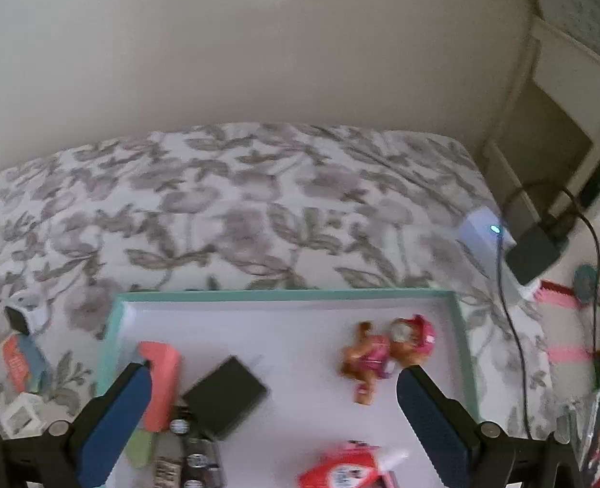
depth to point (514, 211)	39.0 centimetres
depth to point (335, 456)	16.0 centimetres
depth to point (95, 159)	36.5 centimetres
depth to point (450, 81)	39.3 centimetres
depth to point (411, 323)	21.3 centimetres
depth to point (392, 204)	32.7 centimetres
